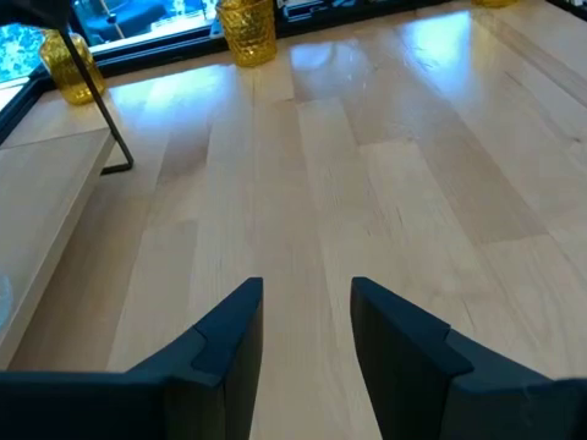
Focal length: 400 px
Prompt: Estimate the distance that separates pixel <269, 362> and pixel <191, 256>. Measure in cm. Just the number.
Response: 10.4

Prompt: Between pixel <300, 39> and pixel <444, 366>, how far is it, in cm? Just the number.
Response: 54.6

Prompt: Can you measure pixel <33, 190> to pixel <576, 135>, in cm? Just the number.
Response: 42.2

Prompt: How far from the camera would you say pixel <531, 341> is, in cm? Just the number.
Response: 20.6

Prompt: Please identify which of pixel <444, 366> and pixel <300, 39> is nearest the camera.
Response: pixel <444, 366>

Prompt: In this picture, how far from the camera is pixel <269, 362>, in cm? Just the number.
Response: 21.7

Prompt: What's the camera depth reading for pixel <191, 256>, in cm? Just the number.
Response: 28.3

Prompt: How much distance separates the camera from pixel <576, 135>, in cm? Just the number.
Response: 31.4

